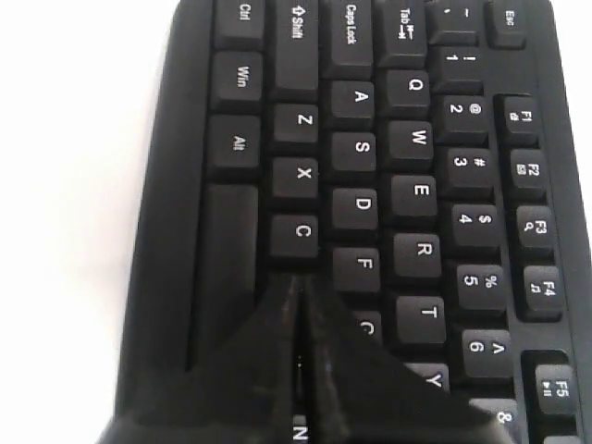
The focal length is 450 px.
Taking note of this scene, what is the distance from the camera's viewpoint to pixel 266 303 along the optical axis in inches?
3.80

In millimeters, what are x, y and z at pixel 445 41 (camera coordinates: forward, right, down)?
(161, 53, -57)

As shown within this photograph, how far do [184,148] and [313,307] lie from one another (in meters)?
0.078

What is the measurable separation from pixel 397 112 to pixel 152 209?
8.6 centimetres

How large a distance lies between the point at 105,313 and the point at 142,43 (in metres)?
0.096

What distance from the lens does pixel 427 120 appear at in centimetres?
15.5

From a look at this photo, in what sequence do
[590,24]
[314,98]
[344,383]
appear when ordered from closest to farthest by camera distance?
1. [344,383]
2. [314,98]
3. [590,24]

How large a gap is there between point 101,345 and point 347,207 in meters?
0.087

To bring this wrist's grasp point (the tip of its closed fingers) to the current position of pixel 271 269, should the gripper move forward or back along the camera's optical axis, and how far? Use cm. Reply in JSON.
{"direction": "forward", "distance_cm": 1.9}

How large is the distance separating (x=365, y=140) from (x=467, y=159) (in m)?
0.034

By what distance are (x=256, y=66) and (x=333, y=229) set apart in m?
0.062

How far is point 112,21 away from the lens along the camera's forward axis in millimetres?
170

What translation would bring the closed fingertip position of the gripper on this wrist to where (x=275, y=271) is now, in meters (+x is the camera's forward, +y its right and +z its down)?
(0.019, -0.008, -0.013)

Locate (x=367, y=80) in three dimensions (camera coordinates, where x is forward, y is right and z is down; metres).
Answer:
(0.157, 0.025, -0.043)

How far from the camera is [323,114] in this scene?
6.03 inches

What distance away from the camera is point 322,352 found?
0.077 m

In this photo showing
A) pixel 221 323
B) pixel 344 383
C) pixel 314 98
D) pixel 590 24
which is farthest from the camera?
pixel 590 24

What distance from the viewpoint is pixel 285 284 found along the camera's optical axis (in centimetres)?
10.8

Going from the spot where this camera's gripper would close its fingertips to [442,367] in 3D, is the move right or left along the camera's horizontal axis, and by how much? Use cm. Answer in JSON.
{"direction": "right", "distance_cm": 4.1}

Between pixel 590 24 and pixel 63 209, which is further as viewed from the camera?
pixel 590 24

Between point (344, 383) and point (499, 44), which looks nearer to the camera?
point (344, 383)

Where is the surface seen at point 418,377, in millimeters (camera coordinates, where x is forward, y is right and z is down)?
(69, 19, 26)

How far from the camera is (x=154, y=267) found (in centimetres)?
13.9

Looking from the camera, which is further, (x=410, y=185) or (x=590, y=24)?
(x=590, y=24)

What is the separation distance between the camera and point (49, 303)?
14.3cm

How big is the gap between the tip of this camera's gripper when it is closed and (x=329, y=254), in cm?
2.9

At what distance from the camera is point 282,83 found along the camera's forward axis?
153 mm
